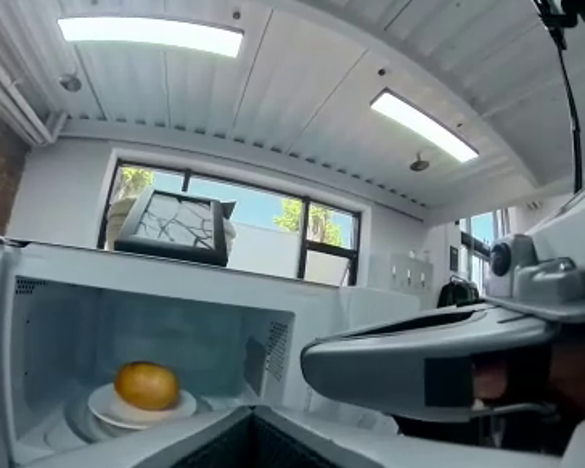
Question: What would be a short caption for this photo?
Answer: A robot's view into an open microwave

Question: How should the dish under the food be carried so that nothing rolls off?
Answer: Keep it level and move slowly

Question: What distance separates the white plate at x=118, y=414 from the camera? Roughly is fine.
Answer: 0.2 metres

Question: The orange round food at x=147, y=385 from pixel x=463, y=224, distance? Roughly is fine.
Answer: 5.3 metres

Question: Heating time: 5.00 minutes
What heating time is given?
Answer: 5.00 minutes

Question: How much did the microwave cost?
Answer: The photo can't tell us what it cost.

